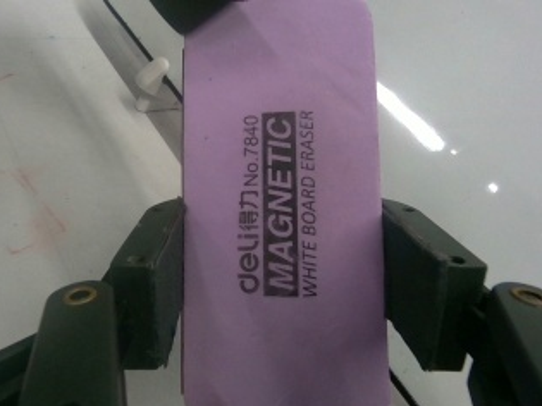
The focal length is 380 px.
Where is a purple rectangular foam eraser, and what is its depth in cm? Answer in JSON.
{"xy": [284, 355], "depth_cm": 8.0}
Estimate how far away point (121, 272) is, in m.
0.065
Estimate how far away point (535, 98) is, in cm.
15.1
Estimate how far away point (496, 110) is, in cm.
15.5
